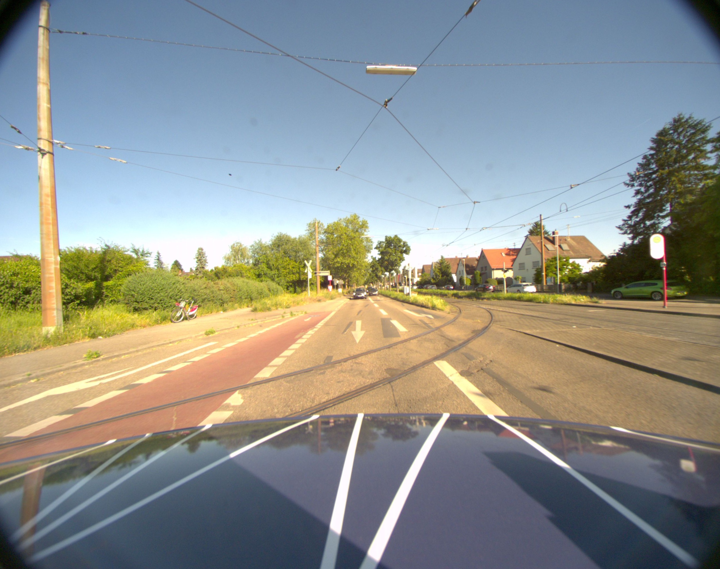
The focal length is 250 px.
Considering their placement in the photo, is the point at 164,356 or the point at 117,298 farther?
the point at 117,298

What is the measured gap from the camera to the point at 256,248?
1492 inches

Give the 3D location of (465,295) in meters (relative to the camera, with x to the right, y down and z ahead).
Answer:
(13.10, 1.00, 31.89)

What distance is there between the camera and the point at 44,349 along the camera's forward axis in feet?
22.4

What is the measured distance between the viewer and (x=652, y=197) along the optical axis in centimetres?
4410

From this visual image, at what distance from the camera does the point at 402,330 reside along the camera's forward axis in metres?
9.46

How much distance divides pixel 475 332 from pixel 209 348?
8.54 meters

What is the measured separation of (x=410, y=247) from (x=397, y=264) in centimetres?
336

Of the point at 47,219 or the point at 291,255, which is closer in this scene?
the point at 47,219

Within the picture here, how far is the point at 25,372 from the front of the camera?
543 centimetres

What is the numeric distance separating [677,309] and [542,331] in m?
11.1

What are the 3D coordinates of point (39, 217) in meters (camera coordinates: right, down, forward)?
(-9.55, -2.09, 7.51)

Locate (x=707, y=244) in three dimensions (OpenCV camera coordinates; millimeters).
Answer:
(27037, -3325, 19733)

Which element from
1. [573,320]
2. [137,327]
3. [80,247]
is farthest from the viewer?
[80,247]

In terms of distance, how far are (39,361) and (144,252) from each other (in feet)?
45.5

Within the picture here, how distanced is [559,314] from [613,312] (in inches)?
112

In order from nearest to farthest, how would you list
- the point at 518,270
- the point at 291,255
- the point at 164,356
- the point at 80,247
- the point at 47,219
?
the point at 164,356
the point at 47,219
the point at 80,247
the point at 291,255
the point at 518,270

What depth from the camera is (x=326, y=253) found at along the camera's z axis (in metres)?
52.9

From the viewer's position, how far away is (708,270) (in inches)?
725

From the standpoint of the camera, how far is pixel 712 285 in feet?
57.9

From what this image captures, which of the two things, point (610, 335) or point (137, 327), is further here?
point (137, 327)

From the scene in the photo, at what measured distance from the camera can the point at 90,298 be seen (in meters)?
12.8

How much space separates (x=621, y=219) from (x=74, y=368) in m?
72.7
